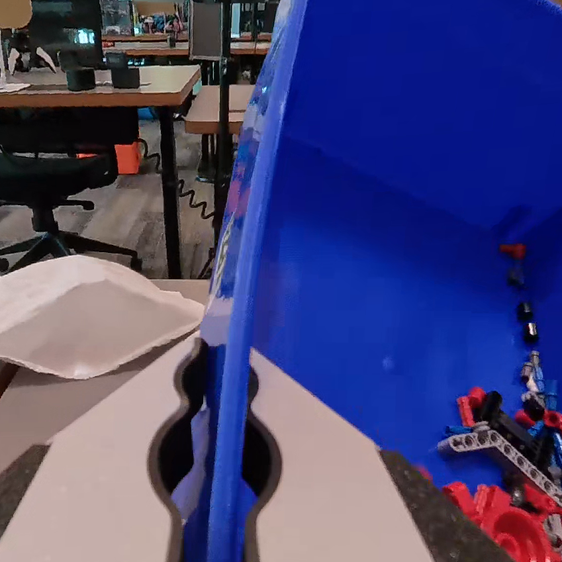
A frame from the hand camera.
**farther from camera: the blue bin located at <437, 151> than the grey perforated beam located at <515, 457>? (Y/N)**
Y

